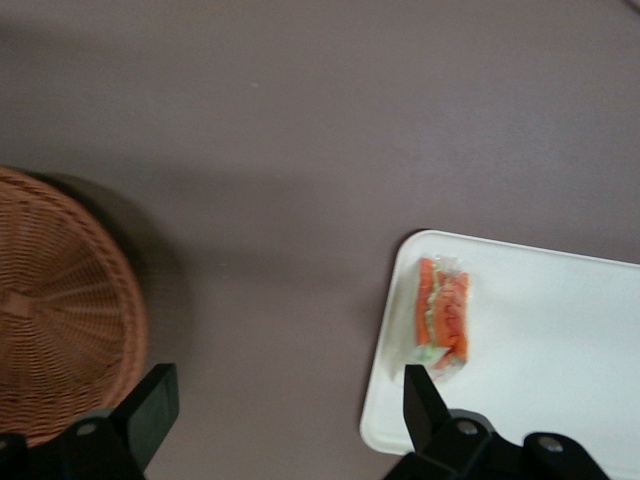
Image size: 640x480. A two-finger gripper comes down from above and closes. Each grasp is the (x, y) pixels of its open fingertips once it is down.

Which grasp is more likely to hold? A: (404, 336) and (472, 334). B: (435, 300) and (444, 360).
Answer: A

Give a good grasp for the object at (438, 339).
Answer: [[404, 323], [477, 316]]

